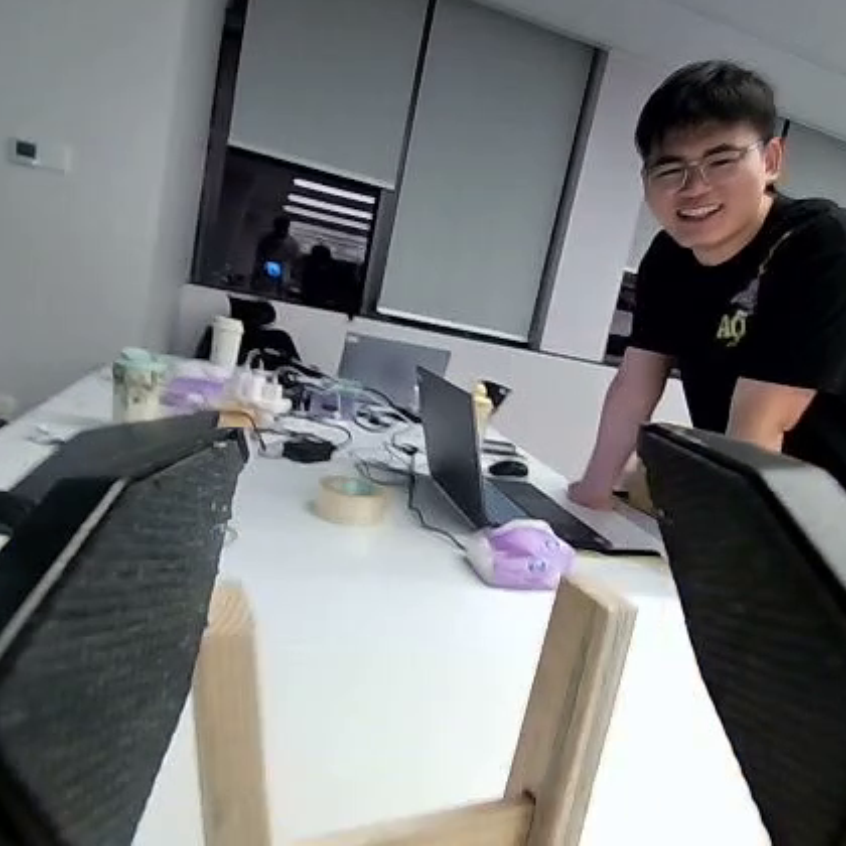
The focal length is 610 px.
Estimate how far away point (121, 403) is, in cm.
106.1
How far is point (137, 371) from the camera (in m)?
1.043
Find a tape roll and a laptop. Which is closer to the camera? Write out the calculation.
Tape roll: pixel (351, 502), depth: about 88.6 cm
Laptop: pixel (516, 494), depth: about 119.1 cm
Compare the depths: 88.6 < 119.1
Closer: tape roll
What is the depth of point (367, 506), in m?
0.897
